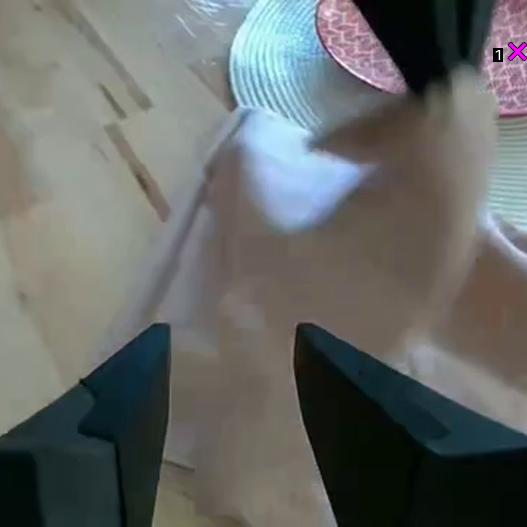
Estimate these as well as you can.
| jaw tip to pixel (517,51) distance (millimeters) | 392 |
